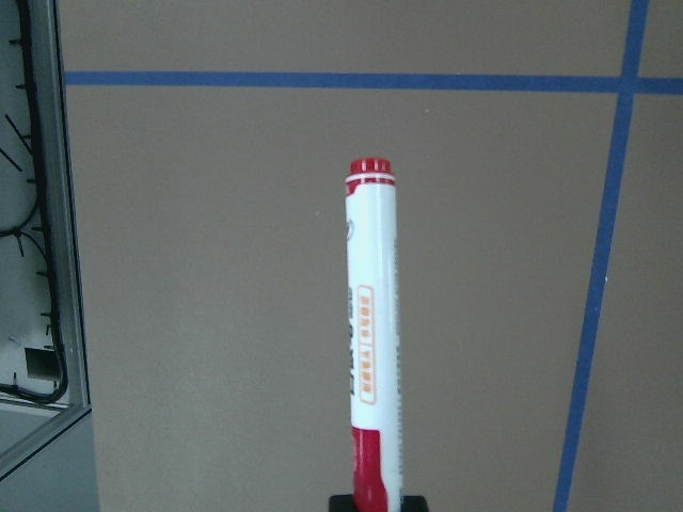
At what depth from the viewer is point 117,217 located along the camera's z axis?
38.9cm

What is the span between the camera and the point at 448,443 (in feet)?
1.251

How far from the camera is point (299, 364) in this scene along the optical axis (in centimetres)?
38.9

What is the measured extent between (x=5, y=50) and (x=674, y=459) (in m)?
1.366

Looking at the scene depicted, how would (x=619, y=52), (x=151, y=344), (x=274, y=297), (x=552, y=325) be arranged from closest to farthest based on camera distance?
1. (x=619, y=52)
2. (x=552, y=325)
3. (x=274, y=297)
4. (x=151, y=344)

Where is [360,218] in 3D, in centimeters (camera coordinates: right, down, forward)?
(0.5, -1.1, 13.1)

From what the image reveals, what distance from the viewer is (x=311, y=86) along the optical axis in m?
0.344

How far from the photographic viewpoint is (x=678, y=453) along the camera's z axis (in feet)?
1.156

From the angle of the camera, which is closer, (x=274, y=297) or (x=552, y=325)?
(x=552, y=325)

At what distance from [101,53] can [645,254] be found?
0.408 meters

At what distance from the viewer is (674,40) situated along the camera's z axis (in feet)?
0.986

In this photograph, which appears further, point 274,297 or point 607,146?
point 274,297

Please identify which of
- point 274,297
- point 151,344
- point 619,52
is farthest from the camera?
point 151,344

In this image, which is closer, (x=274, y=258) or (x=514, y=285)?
(x=514, y=285)

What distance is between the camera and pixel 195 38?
350mm

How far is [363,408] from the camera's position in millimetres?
130

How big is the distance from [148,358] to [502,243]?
0.295m

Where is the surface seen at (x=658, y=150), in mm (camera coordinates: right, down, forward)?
(203, -69, 315)

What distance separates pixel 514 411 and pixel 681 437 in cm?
11.5

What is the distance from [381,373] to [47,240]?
49.54 inches

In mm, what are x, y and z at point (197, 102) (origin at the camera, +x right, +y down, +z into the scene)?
(-104, -113, 360)

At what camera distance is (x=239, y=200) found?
0.370 meters

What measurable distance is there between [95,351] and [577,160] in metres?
0.402
